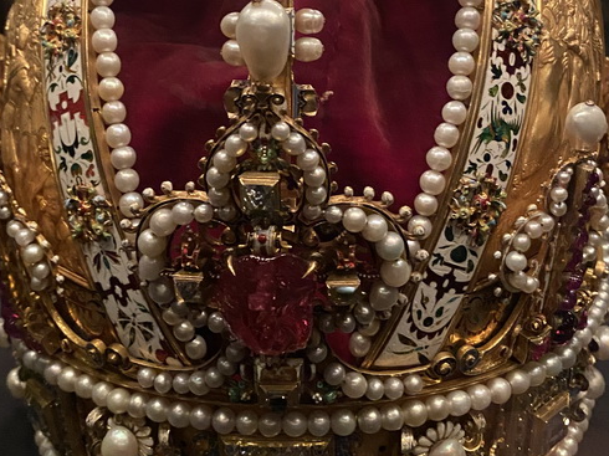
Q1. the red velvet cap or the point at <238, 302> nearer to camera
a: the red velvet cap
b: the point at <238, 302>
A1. b

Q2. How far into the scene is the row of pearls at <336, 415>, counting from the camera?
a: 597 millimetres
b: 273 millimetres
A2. b

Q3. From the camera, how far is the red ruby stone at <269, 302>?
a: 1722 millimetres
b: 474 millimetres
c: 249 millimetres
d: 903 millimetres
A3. c

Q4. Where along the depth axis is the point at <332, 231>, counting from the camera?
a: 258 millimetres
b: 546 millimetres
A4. a

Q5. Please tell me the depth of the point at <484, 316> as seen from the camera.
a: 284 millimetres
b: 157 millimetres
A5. a

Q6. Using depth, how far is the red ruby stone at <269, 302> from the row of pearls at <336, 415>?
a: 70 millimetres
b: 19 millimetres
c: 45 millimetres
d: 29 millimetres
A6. c

